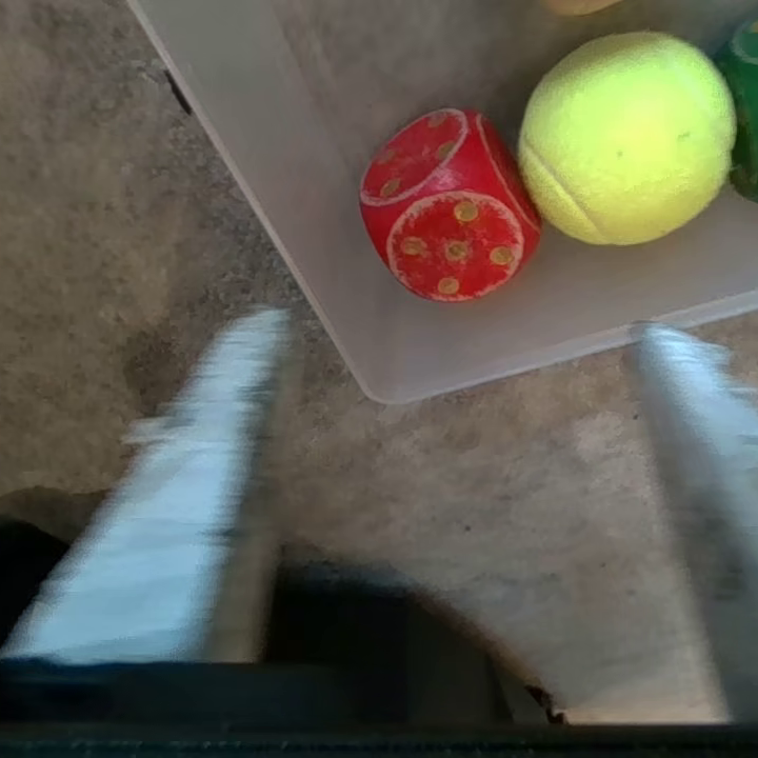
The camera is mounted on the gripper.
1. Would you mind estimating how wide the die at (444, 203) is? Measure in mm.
approx. 53 millimeters
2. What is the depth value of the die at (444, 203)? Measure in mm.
approx. 219 millimeters
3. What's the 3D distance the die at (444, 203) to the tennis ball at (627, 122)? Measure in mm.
approx. 60 millimeters
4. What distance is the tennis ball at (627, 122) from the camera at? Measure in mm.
approx. 199 millimeters
